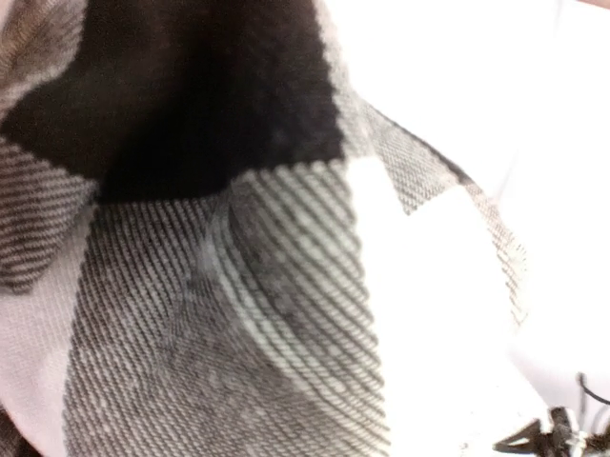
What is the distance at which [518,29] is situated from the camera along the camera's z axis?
51.7 cm

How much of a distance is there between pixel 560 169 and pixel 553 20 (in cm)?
39.7

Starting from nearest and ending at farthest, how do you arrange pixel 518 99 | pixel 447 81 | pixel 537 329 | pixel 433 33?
pixel 433 33
pixel 447 81
pixel 518 99
pixel 537 329

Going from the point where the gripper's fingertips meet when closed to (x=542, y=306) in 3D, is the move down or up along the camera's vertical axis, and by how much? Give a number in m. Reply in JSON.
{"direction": "down", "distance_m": 0.164}

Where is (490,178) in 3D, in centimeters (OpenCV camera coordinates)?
(48.8, -11.8, 74.0)

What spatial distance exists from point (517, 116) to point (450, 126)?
0.279 meters

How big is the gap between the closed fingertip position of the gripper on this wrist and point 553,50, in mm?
948

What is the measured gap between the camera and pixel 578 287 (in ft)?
1.924

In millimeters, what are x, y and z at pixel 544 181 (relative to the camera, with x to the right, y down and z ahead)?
(620, -110, 667)

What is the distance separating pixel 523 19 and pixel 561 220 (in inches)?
19.24

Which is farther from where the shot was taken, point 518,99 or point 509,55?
point 518,99

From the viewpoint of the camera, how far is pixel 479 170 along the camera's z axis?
69.8 cm

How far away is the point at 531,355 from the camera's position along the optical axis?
69.1 centimetres

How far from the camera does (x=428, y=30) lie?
1.450 feet

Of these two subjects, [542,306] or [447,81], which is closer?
[447,81]

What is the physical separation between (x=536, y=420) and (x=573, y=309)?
1.406 feet

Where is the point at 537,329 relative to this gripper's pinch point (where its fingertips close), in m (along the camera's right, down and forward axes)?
(0.632, 0.233, 0.591)

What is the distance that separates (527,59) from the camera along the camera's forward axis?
578mm

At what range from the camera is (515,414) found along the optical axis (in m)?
0.563

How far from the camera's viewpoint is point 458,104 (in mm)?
554

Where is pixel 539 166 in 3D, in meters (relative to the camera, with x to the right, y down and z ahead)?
(0.614, -0.150, 0.675)

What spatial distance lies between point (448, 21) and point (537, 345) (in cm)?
81.2

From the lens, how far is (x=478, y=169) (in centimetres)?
69.3

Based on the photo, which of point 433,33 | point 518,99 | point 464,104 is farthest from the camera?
point 518,99

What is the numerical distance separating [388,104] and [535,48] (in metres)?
0.497

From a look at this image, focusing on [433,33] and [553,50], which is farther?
[553,50]
